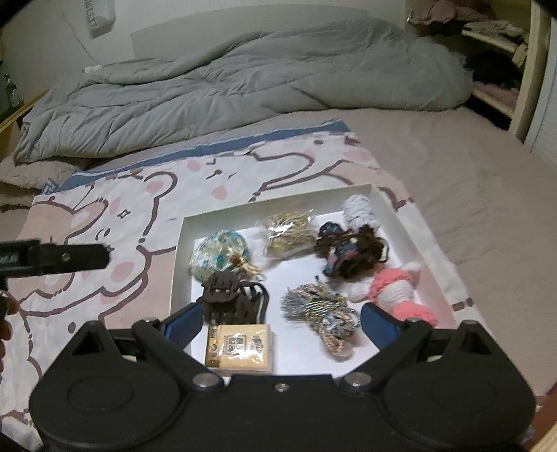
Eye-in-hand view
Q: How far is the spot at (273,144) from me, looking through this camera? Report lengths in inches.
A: approximately 23.1 in
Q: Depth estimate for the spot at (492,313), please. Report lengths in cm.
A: approximately 28.7 cm
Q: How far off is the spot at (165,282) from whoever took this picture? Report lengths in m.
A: approximately 0.365 m
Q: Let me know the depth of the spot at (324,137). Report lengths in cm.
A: approximately 58.6 cm
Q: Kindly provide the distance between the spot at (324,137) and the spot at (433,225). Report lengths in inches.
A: approximately 12.9 in
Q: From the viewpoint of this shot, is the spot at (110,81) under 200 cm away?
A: yes
